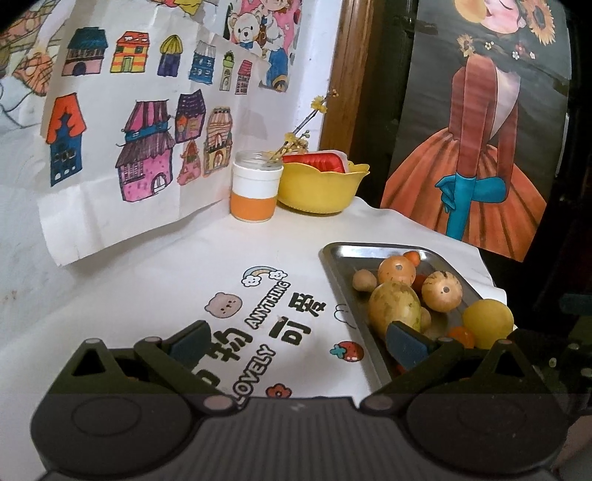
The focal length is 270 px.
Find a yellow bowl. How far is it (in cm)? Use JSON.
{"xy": [307, 189], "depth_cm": 48.0}
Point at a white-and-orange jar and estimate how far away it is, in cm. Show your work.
Location: (255, 174)
Edges: (232, 185), (278, 188)
Size in pixels = sqrt((278 - 232)^2 + (188 - 185)^2) = 46 px
Real size: about 7.7 cm
Depth = focal length * real size / size in pixels = 270 * 7.7 / 46 = 45.2 cm
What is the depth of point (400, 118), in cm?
73.1
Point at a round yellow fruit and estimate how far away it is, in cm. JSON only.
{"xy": [488, 318], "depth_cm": 23.3}
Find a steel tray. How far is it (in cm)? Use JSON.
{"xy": [333, 254], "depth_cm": 39.3}
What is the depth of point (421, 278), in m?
0.337
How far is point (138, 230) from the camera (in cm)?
27.9
